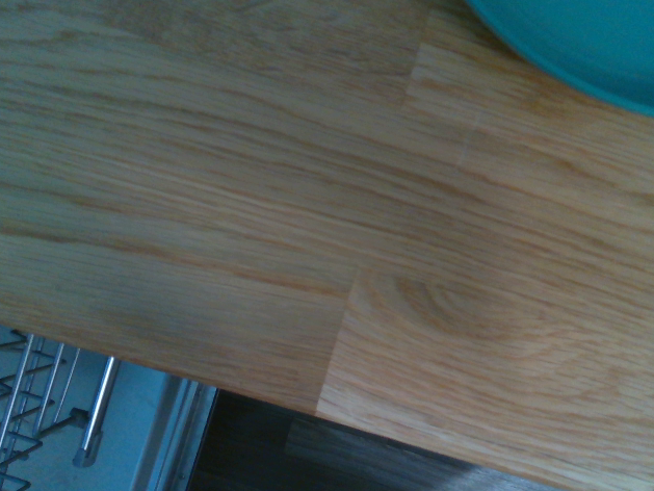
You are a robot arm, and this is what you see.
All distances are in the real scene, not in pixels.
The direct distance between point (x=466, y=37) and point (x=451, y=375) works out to 10.8 cm.
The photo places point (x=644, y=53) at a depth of 19.6 cm.
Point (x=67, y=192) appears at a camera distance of 20.0 cm.
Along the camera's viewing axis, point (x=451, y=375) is 20.1 cm out.
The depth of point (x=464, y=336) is 20.1 cm.
